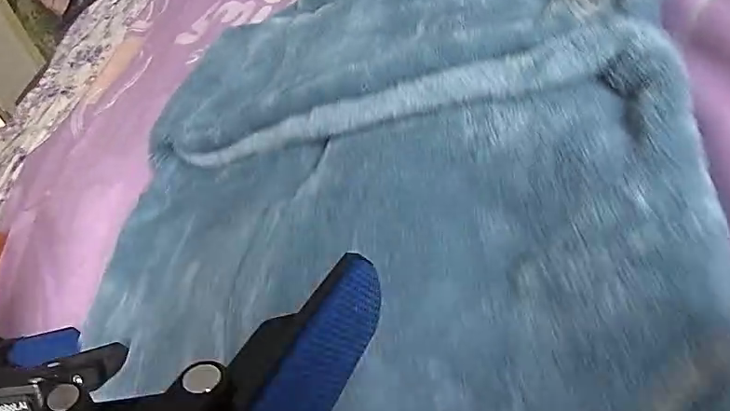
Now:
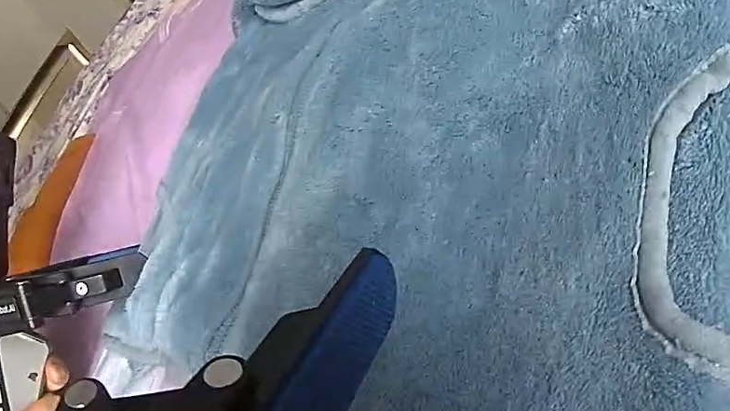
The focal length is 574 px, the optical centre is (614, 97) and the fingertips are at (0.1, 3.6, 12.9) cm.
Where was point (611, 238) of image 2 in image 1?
out of view
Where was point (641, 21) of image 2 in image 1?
[616, 295]
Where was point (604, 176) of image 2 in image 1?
out of view
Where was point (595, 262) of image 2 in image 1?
out of view
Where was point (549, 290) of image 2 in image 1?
out of view
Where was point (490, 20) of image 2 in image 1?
[440, 245]
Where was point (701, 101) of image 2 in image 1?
[690, 407]
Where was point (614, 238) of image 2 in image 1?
out of view
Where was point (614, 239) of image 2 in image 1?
out of view
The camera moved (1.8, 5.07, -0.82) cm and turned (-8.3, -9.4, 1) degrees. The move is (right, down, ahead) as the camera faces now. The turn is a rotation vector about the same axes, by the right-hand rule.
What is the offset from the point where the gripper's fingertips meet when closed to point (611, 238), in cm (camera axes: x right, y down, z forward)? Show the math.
Same point in image 1: out of view, so can't triangulate
Depth ≈ 11.7 cm
Right of the camera = (x - centre x) · depth / focal length = (611 - 614) · 11.7 / 574 = -0.1 cm
Down from the camera = (y - centre y) · depth / focal length = (238 - 97) · 11.7 / 574 = 2.9 cm
From the fingertips = (right, down, depth) - fingertips = (-0.1, 2.9, 11.7) - (0.1, 3.6, 12.9) = (-0.2, -0.7, -1.2) cm
Would closing now pinch that exact spot? maybe
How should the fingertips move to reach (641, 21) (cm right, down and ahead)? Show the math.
Same point in image 1: (616, 295)
Lens distortion: small
Corrected for the turn = (616, 295) rotated by (8.3, 9.4, -1) degrees = (712, 207)
Parallax in y = 207 - 21 = 186 px
Pixels from centre = 207 - 97 = 110 px
Depth = (focal length · move down - pixels from centre · move ahead) / parallax = (574 · 5.07 - 110 · (-0.82)) / 186 = (2910.18 - (-90.2)) / 186 = 3000.38 / 186 = 16.1 cm
Right of the camera = (x - centre x) · depth / focal length = (641 - 614) · 16.1 / 574 = 0.8 cm
Down from the camera = (y - centre y) · depth / focal length = (21 - 97) · 16.1 / 574 = -2.1 cm
From the fingertips = (right, down, depth) - fingertips = (0.8, -2.1, 16.1) - (0.1, 3.6, 12.9) = (0.7, -5.7, 3.2) cm
Would closing now pinch that exact spot? no
